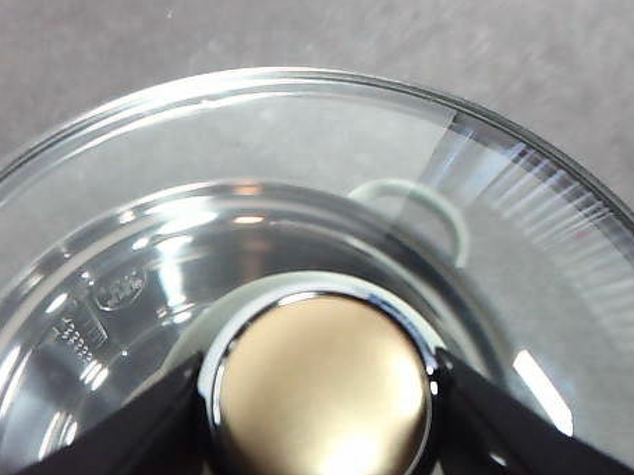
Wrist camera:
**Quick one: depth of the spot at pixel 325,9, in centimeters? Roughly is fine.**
61cm

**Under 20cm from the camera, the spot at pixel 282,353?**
Yes

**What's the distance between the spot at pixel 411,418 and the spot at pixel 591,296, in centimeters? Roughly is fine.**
16cm

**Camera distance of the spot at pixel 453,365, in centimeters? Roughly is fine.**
12cm

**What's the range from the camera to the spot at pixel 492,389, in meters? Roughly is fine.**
0.11m

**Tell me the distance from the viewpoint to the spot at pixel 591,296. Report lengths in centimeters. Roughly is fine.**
23cm

